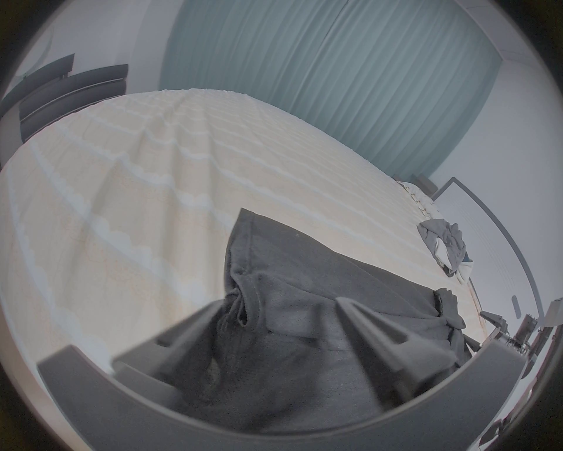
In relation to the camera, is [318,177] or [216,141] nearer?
[216,141]

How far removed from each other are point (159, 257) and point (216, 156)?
0.171 m

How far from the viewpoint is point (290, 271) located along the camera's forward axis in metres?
0.126

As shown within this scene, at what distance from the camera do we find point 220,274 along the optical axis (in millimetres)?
110

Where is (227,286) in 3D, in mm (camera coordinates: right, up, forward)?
(-40, -46, 107)

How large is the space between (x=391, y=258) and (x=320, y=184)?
7.85 inches

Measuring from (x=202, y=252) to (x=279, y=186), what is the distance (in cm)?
15.3

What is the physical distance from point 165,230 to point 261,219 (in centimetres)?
9.5

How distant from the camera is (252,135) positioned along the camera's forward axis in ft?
1.069

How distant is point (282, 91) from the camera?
43.24 inches

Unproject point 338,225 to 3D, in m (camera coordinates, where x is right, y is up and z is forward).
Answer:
(0.088, 0.000, 0.227)

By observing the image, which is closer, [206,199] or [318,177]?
[206,199]

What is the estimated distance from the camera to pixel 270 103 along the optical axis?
118.9 cm

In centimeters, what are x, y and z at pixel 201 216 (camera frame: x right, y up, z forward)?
(-7.5, 0.9, 13.2)

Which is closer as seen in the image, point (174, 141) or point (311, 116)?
point (174, 141)

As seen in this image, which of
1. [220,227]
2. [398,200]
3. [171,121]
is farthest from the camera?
[398,200]

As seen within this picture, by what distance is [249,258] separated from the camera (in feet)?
0.396

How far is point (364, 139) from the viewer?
1.238 meters

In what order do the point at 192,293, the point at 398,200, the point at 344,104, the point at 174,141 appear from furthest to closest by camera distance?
the point at 344,104
the point at 398,200
the point at 174,141
the point at 192,293

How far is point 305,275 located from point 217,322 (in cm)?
8.1

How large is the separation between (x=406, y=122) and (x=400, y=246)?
5.042ft

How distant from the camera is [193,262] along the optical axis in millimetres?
106

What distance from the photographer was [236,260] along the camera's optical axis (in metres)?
0.120
